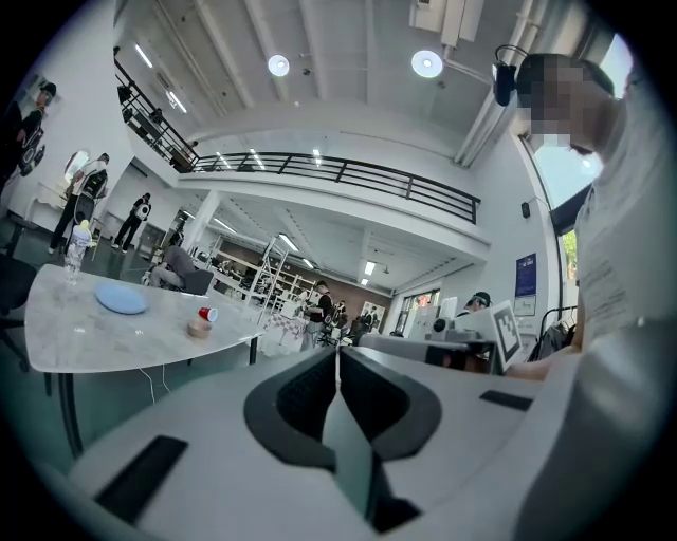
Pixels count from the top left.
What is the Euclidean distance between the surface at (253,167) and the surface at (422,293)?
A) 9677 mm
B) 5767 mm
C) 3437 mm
B
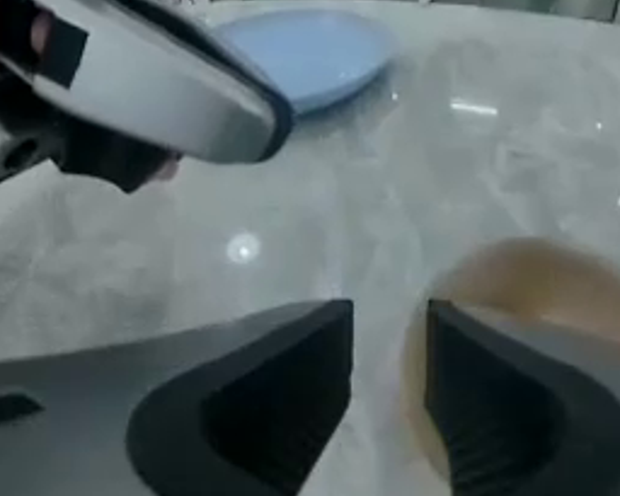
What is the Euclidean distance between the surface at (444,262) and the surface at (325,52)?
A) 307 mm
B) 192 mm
A
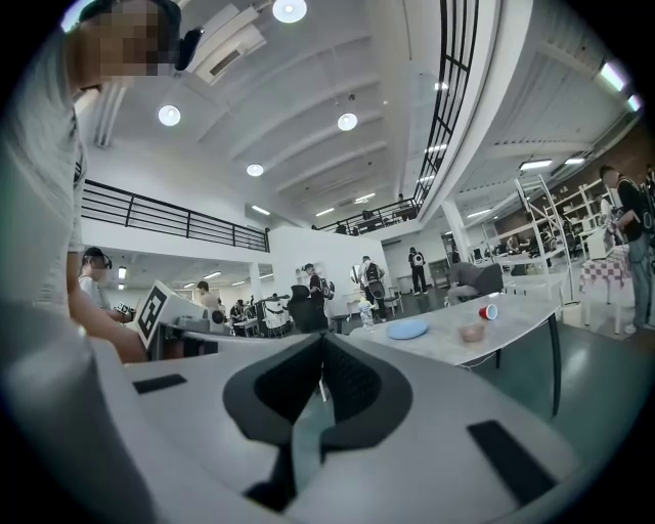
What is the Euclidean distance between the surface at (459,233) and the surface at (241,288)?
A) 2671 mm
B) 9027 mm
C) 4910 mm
B
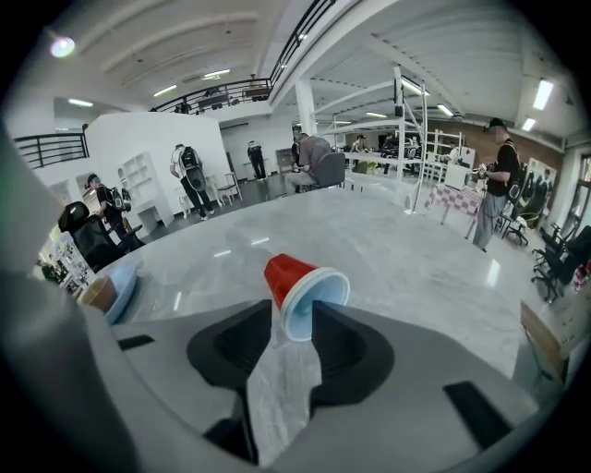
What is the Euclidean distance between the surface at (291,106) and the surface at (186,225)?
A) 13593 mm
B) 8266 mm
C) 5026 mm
C
